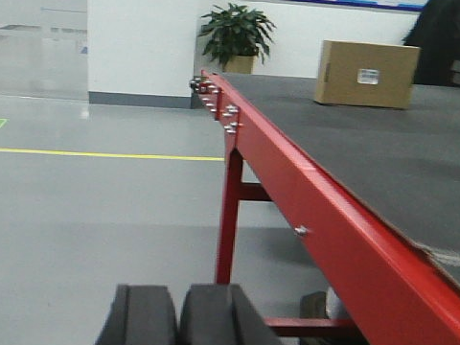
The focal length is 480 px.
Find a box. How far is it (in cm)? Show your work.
Pixel: (360, 74)
Opposite edges: (319, 71), (412, 78)
Size in pixels = √((412 - 319)² + (78 - 71)²) = 93 px
Actual size ≈ 23.3 cm
Depth = focal length × actual size / size in pixels = 480 × 23.3 / 93 = 120.3 cm
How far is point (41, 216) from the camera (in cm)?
219.5
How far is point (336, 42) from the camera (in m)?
1.176
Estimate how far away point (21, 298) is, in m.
1.630
